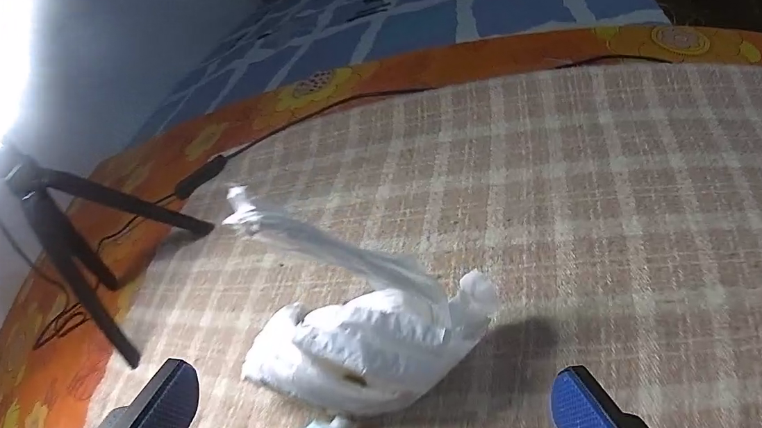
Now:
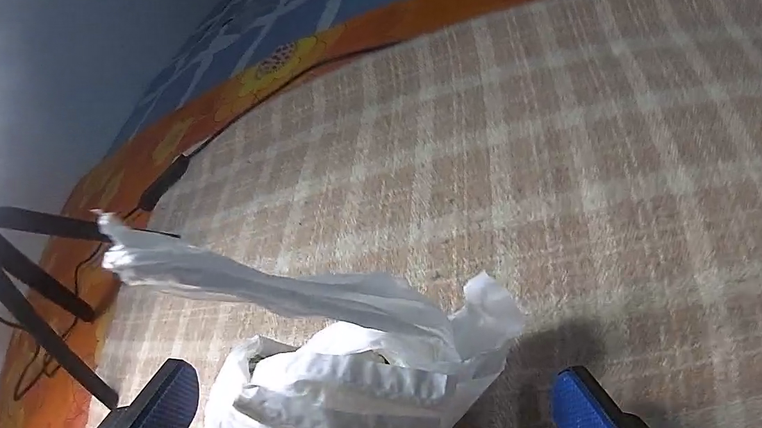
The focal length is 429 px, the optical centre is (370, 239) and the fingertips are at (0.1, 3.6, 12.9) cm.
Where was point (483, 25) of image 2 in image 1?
[499, 85]
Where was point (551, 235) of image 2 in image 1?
[527, 255]
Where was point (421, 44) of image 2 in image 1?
[446, 94]
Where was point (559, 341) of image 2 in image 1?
[524, 330]
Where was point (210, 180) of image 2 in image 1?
[248, 181]
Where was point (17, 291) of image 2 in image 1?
[61, 247]
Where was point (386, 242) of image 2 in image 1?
[401, 248]
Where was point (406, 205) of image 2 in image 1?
[419, 222]
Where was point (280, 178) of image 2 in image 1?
[315, 188]
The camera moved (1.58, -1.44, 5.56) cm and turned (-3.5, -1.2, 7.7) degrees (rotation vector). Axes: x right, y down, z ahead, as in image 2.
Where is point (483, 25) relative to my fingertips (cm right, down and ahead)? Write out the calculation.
Match in image 1: (499, 85)
Lens distortion: too large to triangulate
Depth by eye ≈ 24.4 cm
Right of the camera ≈ 7.2 cm
Down from the camera ≈ -13.8 cm
Offset = (right, down, depth) - fingertips = (7.2, -13.8, 24.4) - (0.1, 3.6, 12.9) = (7.1, -17.4, 11.5) cm
Is that point where the fingertips would close? no
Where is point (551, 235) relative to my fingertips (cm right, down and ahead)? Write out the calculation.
Match in image 1: (527, 255)
Lens distortion: small
Corrected for the turn = (527, 255) rotated by (3.5, 1.2, -7.7) degrees = (536, 207)
Disparity in y = 207 - 235 = -28 px
Pixels from centre = 207 - 239 = -32 px
Depth = (focal length × move down - pixels from centre × move ahead) / disparity = (429 × (-1.44) - (-32) × 5.56) / (-28) = (-617.76 - (-177.92)) / (-28) = -439.84 / (-28) = 15.7 cm
Right of the camera ≈ 7.0 cm
Down from the camera ≈ -0.1 cm
Offset = (right, down, depth) - fingertips = (7.0, -0.1, 15.7) - (0.1, 3.6, 12.9) = (6.9, -3.7, 2.8) cm
Is that point where the fingertips would close? no
